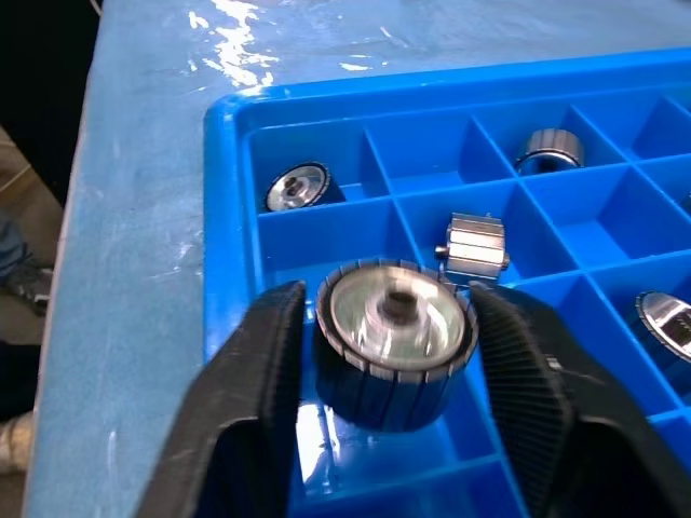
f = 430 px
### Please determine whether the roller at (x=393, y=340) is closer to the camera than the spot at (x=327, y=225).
yes

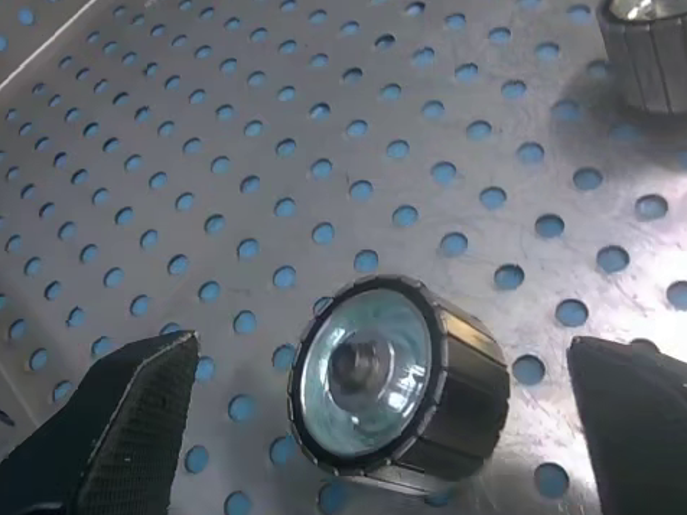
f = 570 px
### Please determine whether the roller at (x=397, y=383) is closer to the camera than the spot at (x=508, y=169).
yes

